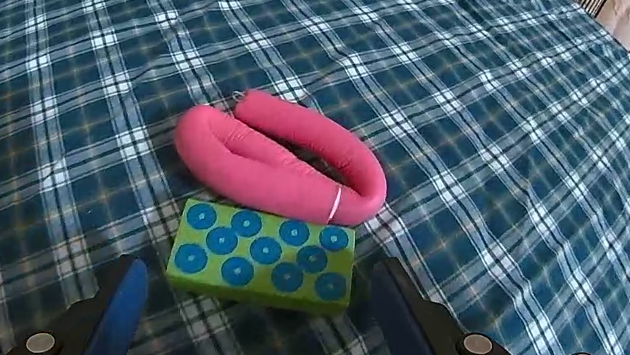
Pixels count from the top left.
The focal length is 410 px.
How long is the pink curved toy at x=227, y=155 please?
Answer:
81 mm
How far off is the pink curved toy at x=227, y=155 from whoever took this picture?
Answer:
140 mm
